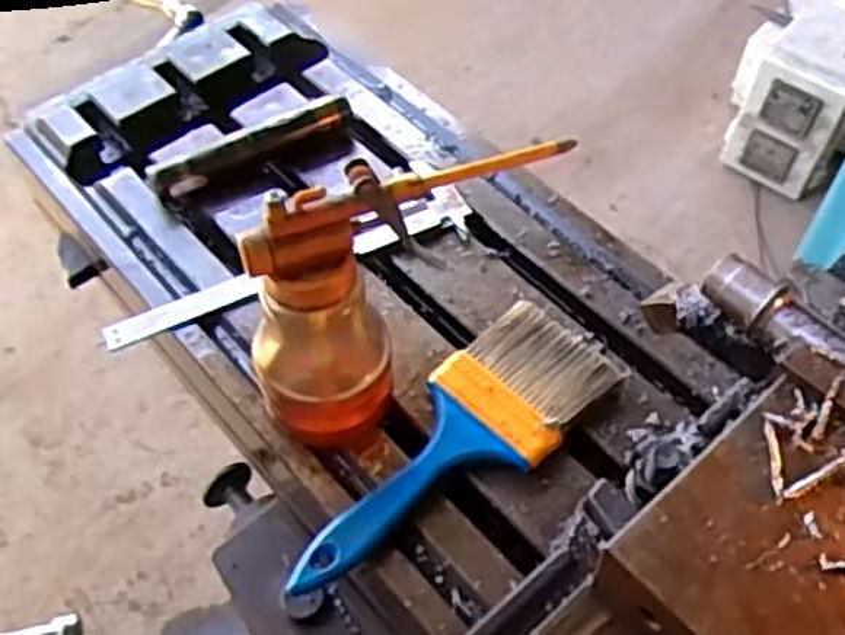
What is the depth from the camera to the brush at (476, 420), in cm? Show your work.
Edges: (290, 597), (562, 325)
Real size across the view ≈ 19.8 cm
Size in pixels = √((562 - 290)² + (597 - 325)²) = 385 px
Focal length ≈ 900 px
Depth = focal length × real size / size in pixels = 900 × 19.8 / 385 = 46.3 cm
